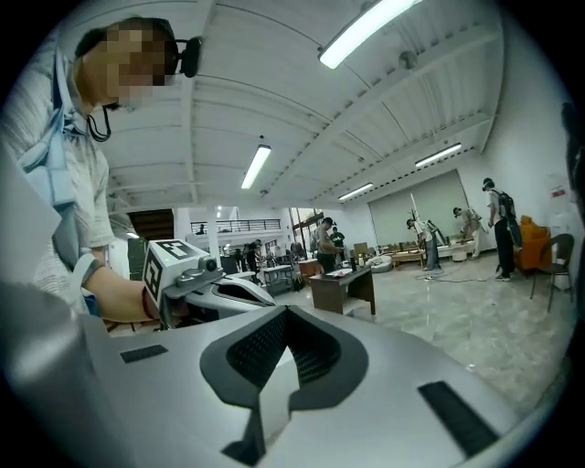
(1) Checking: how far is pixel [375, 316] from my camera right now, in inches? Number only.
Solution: 64.4
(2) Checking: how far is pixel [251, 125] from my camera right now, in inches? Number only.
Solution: 61.7
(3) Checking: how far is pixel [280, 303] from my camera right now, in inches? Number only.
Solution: 122.5
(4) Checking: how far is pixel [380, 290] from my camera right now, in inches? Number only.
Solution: 99.1
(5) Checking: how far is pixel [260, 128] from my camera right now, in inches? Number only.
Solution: 65.0
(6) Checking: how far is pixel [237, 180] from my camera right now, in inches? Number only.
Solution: 113.3
